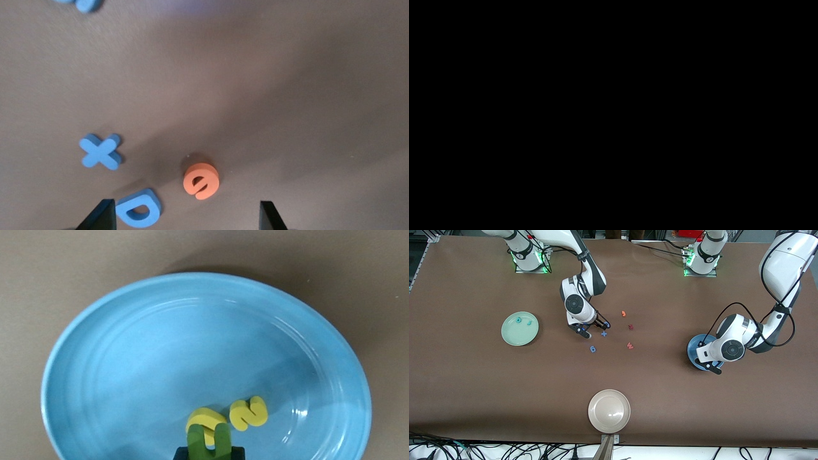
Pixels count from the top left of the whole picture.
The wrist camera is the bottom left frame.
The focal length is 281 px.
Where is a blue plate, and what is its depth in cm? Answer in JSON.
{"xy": [139, 368], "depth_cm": 17.5}
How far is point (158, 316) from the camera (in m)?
0.157
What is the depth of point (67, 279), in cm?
15.5
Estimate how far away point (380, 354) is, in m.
0.172
